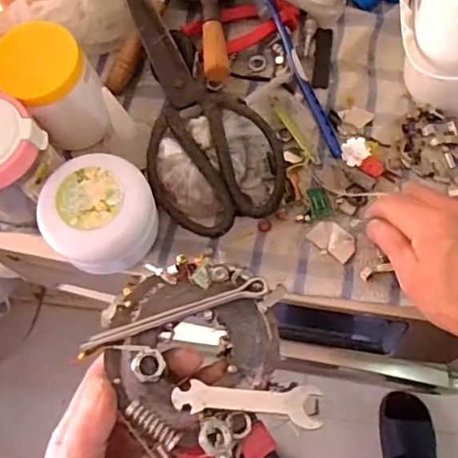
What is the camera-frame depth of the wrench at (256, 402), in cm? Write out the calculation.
Edges: (172, 391), (316, 408)
True span across the view ≈ 8.1 cm
Span in pixels = √((316 − 172)² + (408 − 391)²) = 145 px
Focal length ≈ 540 px
Depth = focal length × true span / span in pixels = 540 × 8.1 / 145 = 30.2 cm
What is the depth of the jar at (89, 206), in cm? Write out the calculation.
Edges: (35, 216), (159, 216)
True span across the view ≈ 9.8 cm
Span in pixels = 159 − 35 = 124 px
Depth = focal length × true span / span in pixels = 540 × 9.8 / 124 = 42.7 cm
